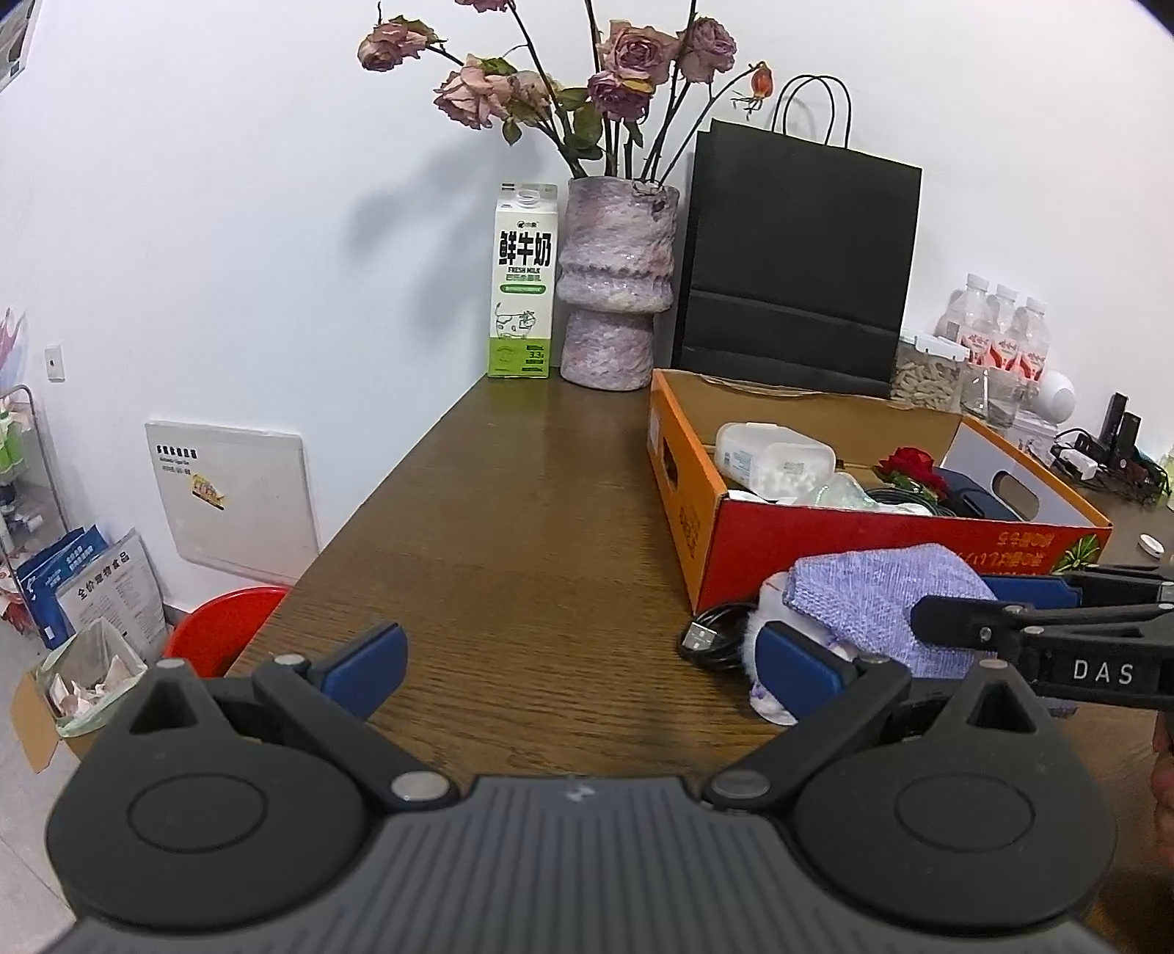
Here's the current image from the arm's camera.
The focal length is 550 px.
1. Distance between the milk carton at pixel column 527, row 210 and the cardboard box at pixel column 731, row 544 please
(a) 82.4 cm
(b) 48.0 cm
(b) 48.0 cm
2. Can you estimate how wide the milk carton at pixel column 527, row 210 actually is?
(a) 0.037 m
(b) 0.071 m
(b) 0.071 m
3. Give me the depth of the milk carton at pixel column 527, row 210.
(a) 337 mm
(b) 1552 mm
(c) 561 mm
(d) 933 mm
(c) 561 mm
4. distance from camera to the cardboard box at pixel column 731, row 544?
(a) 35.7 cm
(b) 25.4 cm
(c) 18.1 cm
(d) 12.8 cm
(b) 25.4 cm
